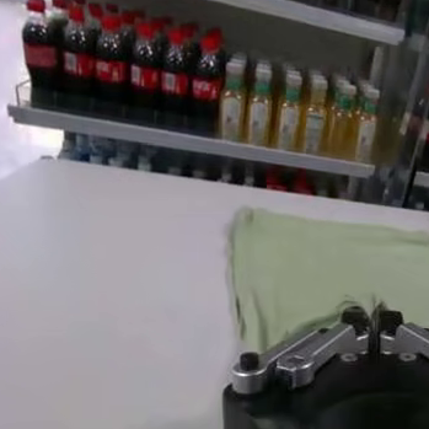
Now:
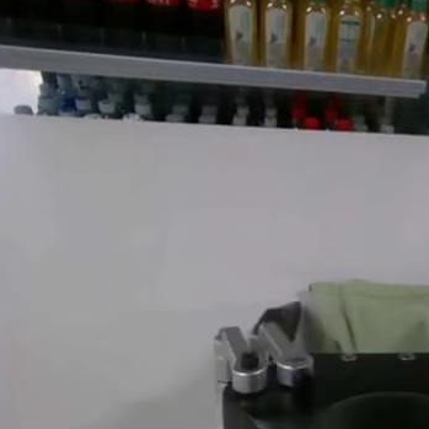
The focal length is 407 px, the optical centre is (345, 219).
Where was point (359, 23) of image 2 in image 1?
[323, 118]
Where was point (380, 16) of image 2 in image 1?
[339, 114]
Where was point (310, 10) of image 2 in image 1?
[285, 105]
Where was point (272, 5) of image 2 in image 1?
[256, 100]
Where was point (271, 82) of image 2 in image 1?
[251, 156]
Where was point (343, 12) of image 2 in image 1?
[311, 109]
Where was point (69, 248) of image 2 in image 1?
[98, 232]
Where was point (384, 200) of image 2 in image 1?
[299, 231]
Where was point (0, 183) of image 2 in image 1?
[57, 196]
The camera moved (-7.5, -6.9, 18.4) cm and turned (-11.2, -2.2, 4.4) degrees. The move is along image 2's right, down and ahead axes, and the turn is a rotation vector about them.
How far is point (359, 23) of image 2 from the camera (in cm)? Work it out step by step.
Match in image 1: (323, 118)
Lens distortion: small
Without the rotation = (323, 118) rotated by (11.2, 2.2, -4.4) degrees = (326, 30)
Shift in x = 326 - 359 = -33 px
Pixels from centre = 326 - 345 = -19 px
Depth = (focal length × move right - pixels from centre × move ahead) / shift = (407 × (-7.5) - (-19) × 18.4) / (-33) = (-3052.5 - (-349.6)) / (-33) = -2702.9 / (-33) = 81.9 cm
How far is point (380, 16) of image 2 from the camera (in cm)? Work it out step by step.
Match in image 1: (339, 114)
Lens distortion: small
Without the rotation = (339, 114) rotated by (11.2, 2.2, -4.4) degrees = (343, 24)
Shift in x = 343 - 380 = -37 px
Pixels from centre = 343 - 345 = -2 px
Depth = (focal length × move right - pixels from centre × move ahead) / shift = (407 × (-7.5) - (-2) × 18.4) / (-37) = (-3052.5 - (-36.8)) / (-37) = -3015.7 / (-37) = 81.5 cm
